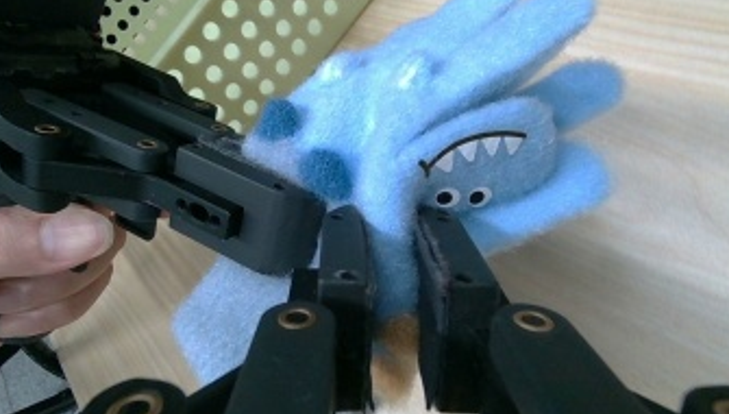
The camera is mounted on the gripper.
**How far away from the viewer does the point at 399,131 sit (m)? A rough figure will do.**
~0.11 metres

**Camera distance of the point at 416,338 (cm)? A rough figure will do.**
~9 centimetres

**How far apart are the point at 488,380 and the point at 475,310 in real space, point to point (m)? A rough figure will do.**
~0.01 metres

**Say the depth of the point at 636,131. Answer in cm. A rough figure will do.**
~18 centimetres

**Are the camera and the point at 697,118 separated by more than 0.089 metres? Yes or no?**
yes

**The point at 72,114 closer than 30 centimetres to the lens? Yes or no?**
yes

